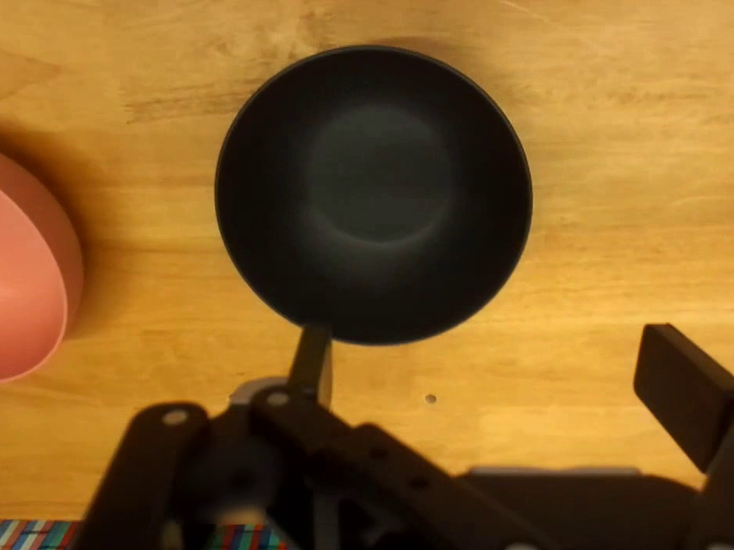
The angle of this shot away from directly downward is 29°.
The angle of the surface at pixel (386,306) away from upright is 14°.
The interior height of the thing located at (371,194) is 2.5 in.
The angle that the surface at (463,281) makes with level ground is 68°.
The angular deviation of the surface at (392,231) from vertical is 80°.
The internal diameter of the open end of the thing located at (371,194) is 6.3 in.
